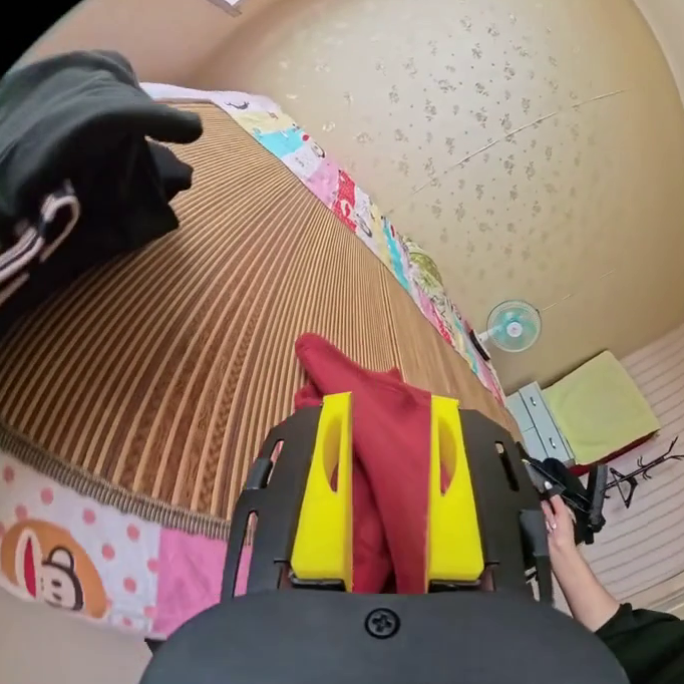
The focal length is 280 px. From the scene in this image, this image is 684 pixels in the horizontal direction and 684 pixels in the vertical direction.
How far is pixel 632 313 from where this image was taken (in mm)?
1706

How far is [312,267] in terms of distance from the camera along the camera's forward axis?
517 millimetres

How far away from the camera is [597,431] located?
1693 mm

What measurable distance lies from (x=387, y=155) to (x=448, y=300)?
95.8 centimetres

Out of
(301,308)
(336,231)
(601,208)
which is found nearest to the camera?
(301,308)

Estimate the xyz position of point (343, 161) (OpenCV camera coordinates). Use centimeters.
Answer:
(-2.9, -94.7, 136.9)

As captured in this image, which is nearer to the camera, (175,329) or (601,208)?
(175,329)

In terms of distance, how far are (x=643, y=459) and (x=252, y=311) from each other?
302.4cm

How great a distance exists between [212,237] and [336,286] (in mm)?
253

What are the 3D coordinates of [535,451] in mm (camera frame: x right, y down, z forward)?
(1639, 887, 1910)

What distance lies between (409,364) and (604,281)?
2165 millimetres

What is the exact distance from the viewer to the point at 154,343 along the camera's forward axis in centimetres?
20.7

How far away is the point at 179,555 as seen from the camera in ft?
0.420

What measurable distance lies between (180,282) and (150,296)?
40mm

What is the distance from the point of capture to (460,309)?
1871mm

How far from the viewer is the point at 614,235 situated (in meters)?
1.357

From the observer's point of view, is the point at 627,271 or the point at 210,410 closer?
the point at 210,410

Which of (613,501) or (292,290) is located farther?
(613,501)

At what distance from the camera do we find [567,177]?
1224 millimetres

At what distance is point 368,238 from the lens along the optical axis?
0.977 m

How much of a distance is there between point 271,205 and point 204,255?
10.93 inches

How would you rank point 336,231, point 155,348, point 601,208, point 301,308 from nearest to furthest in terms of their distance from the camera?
point 155,348
point 301,308
point 336,231
point 601,208

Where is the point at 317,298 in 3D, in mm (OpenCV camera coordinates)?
(-40, -70, 461)
